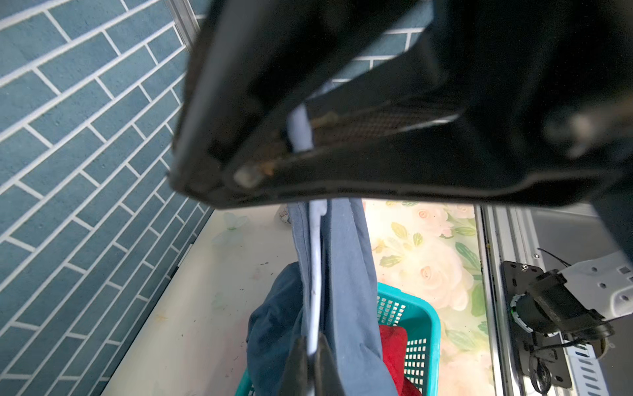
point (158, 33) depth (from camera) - 0.47 m
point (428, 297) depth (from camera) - 0.46 m
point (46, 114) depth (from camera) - 0.33 m
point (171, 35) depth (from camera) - 0.49 m
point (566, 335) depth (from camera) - 0.37 m
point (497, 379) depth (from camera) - 0.38 m
